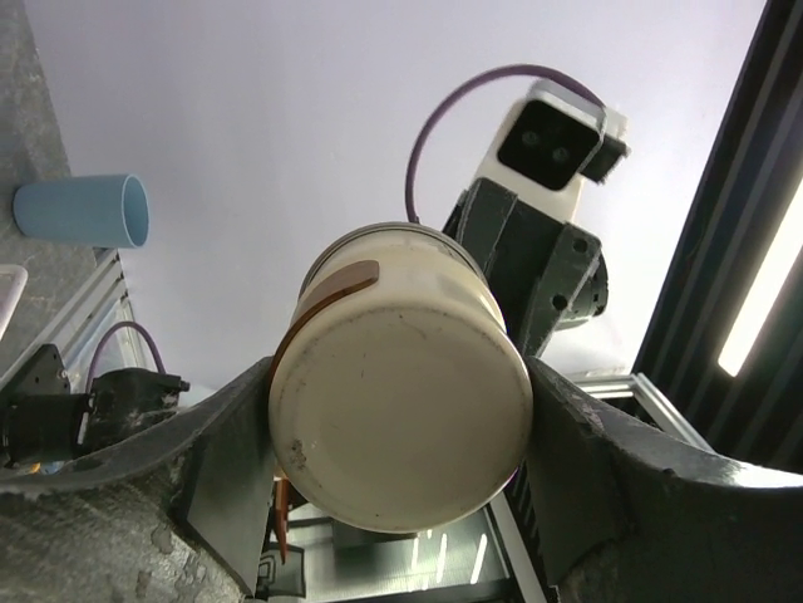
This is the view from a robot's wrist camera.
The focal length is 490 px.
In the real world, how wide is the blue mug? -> 6.7 centimeters
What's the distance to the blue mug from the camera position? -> 47.8 centimeters
